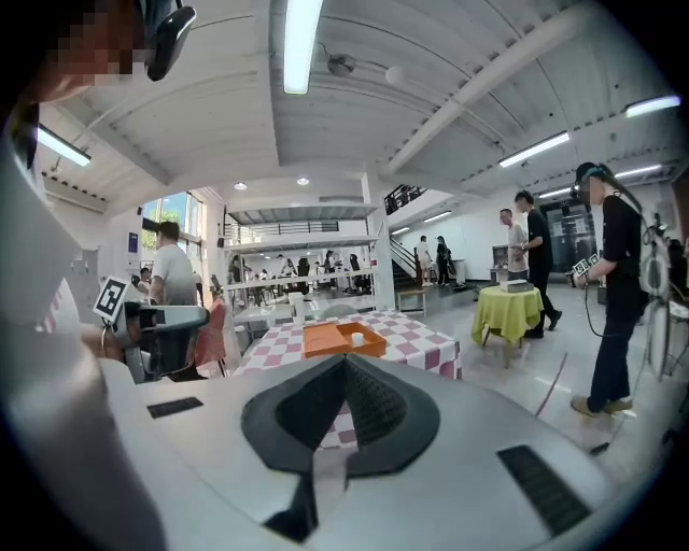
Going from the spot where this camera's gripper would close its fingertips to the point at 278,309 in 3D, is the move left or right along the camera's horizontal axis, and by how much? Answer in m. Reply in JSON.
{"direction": "left", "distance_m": 0.894}

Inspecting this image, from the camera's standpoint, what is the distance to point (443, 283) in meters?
4.632

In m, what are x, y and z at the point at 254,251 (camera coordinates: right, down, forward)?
(-1.262, -0.322, 2.058)

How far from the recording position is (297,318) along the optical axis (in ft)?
3.032

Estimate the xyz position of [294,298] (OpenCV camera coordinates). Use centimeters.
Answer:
(-29.9, 13.8, 90.7)

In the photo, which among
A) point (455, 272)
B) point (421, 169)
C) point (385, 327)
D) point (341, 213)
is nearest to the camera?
point (385, 327)

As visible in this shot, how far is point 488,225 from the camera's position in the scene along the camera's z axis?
134.43 inches

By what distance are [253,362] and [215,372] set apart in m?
1.871

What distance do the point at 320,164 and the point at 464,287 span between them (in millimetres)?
4185

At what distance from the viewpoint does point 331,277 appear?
6.354ft

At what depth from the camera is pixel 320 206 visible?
1871mm

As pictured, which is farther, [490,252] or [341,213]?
[490,252]

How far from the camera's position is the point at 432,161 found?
252.7 cm

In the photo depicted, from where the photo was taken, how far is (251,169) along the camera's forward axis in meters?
2.072

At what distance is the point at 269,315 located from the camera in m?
1.782

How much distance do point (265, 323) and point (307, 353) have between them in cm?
252.8

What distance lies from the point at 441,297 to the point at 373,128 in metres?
3.406

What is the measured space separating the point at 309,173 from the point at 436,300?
3.427m

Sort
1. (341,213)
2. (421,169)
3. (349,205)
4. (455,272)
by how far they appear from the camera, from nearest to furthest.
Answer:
1. (349,205)
2. (341,213)
3. (421,169)
4. (455,272)

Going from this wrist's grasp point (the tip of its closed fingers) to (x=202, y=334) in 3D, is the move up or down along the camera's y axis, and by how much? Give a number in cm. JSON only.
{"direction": "down", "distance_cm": 53.3}

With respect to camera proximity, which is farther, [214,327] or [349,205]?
[349,205]

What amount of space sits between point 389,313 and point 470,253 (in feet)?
15.050

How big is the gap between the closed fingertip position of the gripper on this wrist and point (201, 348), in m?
1.940

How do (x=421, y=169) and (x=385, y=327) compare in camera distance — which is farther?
(x=421, y=169)

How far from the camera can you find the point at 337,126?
1719 mm

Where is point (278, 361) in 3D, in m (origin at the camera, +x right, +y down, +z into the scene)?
(-0.253, 0.322, 0.540)

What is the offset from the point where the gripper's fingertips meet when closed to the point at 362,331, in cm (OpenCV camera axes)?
(7.9, 20.7, 60.7)
